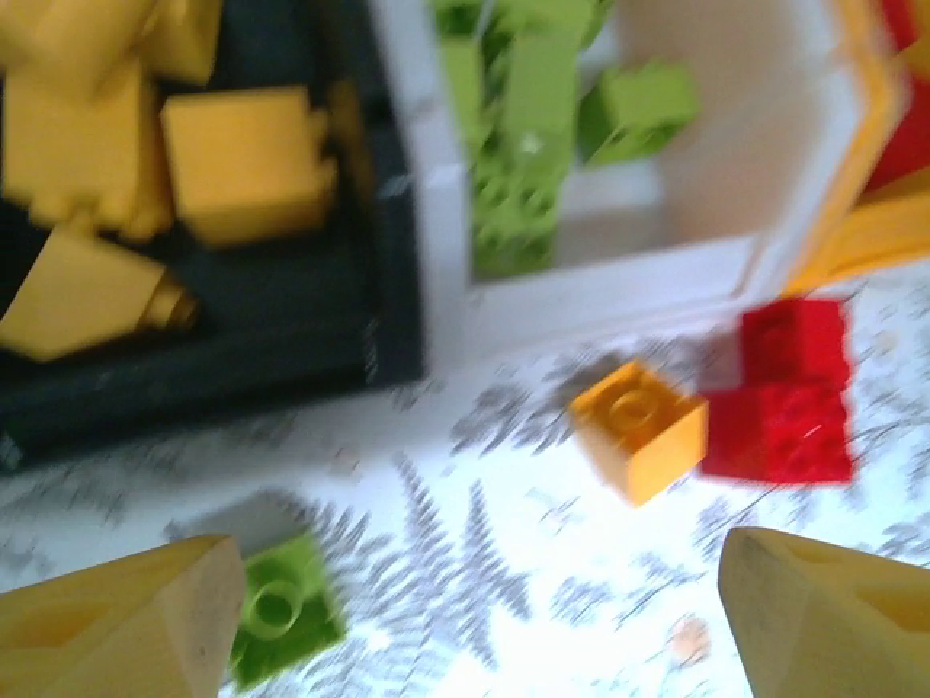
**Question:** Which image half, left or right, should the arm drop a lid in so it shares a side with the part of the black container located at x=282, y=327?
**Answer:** Left.

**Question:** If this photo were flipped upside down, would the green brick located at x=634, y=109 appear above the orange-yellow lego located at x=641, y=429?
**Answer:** No.

